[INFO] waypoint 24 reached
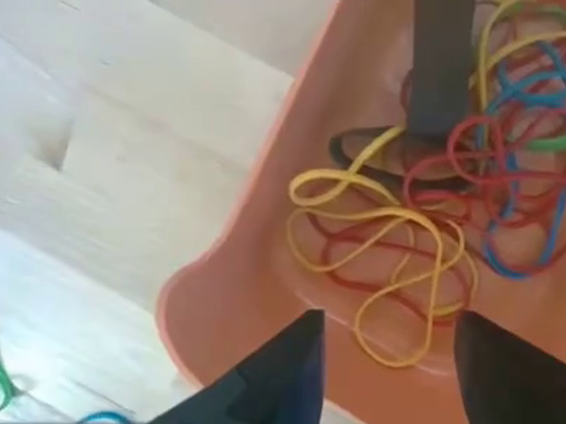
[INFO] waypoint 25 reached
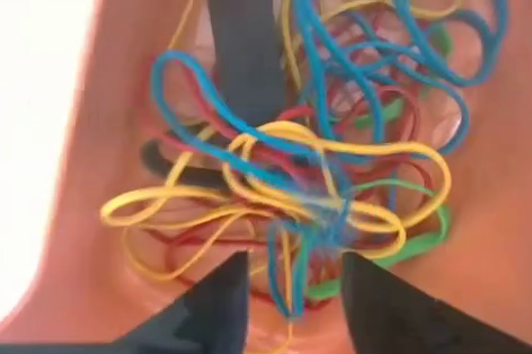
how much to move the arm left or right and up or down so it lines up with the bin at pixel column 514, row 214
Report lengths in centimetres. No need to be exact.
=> right: 7, up: 1
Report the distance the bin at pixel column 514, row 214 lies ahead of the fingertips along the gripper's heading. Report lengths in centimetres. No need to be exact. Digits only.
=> 1
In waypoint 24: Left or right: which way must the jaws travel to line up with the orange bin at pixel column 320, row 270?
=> left
